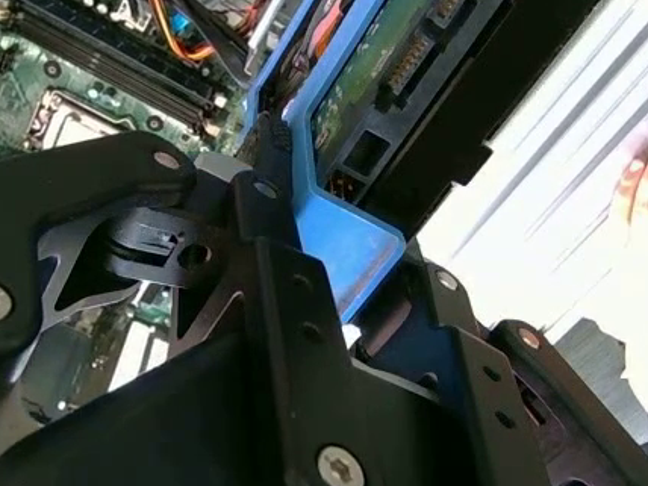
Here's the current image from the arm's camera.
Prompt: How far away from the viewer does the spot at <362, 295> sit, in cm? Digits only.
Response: 14

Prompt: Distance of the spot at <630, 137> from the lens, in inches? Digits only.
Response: 18

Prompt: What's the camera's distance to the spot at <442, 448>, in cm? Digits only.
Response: 9

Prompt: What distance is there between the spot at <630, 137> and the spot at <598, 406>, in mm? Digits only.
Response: 391

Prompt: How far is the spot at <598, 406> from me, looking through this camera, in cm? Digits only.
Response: 12

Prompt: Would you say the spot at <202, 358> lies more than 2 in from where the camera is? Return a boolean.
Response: true

